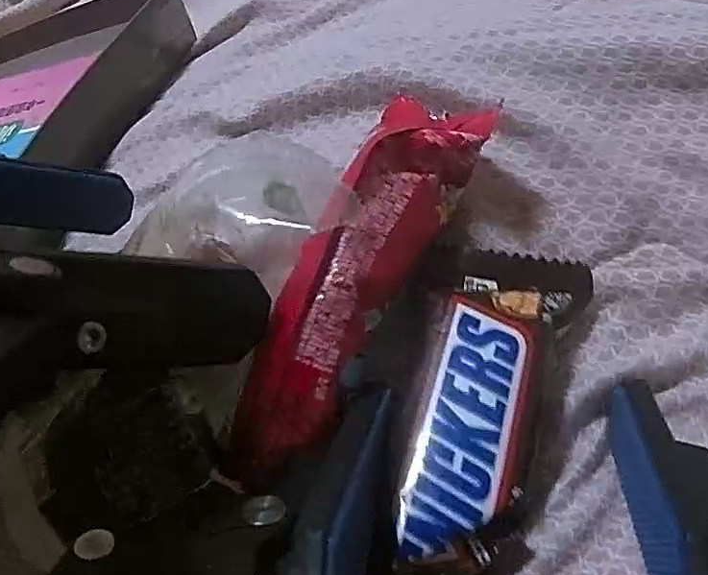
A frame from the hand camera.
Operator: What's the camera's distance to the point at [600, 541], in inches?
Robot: 3.7 in.
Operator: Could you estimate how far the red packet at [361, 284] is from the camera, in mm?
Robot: 115 mm.
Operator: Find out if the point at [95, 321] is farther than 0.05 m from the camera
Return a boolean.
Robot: True
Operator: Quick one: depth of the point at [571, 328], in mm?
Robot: 120 mm.
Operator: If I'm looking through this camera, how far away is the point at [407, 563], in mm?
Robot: 94 mm.
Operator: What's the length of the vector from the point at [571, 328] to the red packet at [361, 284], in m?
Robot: 0.046 m.
